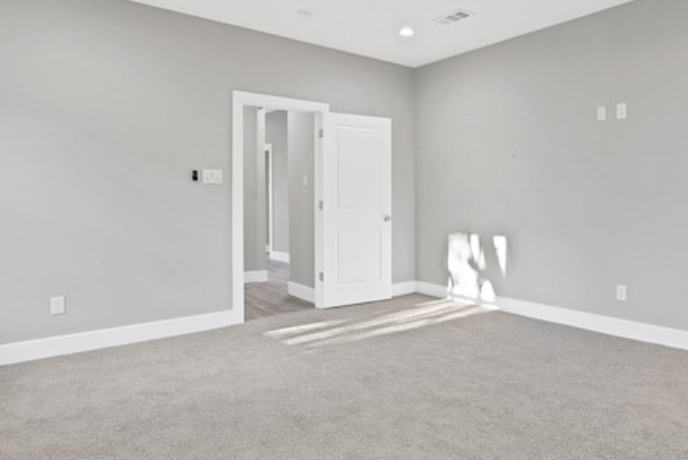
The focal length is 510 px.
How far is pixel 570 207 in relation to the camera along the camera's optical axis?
4.50 metres

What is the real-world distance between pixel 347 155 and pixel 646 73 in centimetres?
295

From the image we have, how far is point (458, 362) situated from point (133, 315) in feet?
8.61

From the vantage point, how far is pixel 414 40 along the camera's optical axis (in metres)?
4.99

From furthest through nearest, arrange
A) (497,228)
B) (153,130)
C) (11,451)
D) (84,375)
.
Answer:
1. (497,228)
2. (153,130)
3. (84,375)
4. (11,451)

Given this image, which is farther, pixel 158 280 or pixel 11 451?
pixel 158 280

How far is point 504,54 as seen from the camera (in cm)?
501

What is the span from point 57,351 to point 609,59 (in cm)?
496

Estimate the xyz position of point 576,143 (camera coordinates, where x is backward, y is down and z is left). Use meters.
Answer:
(-4.41, -0.79, -2.11)

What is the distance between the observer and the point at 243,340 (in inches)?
170

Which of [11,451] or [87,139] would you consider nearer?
[11,451]

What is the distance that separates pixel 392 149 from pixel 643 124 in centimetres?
275

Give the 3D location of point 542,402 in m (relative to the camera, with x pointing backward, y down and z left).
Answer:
(-2.87, 0.98, -1.13)

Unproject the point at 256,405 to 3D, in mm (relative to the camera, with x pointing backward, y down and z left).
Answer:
(-2966, 980, 482)

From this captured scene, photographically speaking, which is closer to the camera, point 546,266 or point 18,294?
point 18,294

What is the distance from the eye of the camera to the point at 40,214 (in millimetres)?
3901

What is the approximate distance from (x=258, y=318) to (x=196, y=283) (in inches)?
30.3

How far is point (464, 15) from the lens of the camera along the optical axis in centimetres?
426

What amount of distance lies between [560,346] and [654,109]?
79.7 inches

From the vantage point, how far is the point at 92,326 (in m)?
4.14

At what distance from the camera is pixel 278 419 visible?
9.09 feet

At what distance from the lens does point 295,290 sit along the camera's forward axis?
6.18m

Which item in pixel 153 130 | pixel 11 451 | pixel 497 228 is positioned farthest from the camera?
pixel 497 228
